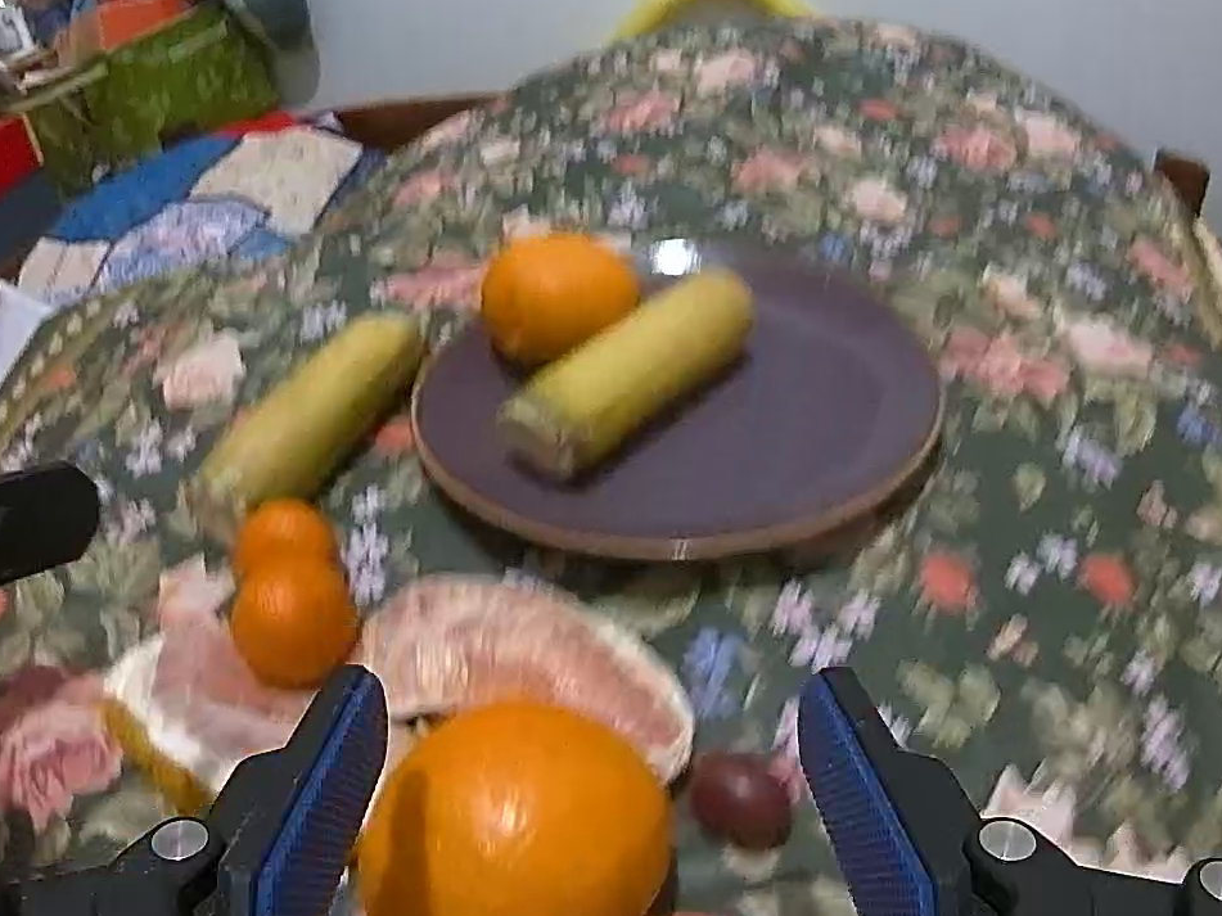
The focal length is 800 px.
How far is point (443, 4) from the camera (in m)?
1.367
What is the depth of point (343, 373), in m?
0.280
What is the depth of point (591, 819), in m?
0.132
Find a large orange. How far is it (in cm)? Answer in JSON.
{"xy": [513, 853], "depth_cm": 12.5}
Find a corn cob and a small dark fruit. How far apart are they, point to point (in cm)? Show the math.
Corn cob: at (631, 370), depth ≈ 26.3 cm
Small dark fruit: at (739, 801), depth ≈ 17.1 cm
Difference in the image plane ≈ 11.3 cm
Depth difference = 26.3 - 17.1 = 9.2 cm
Total distance = √(difference in the image plane² + depth difference²) = √(11.3² + 9.2²) = 14.6 cm
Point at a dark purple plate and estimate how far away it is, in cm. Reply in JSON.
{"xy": [790, 422], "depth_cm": 27.8}
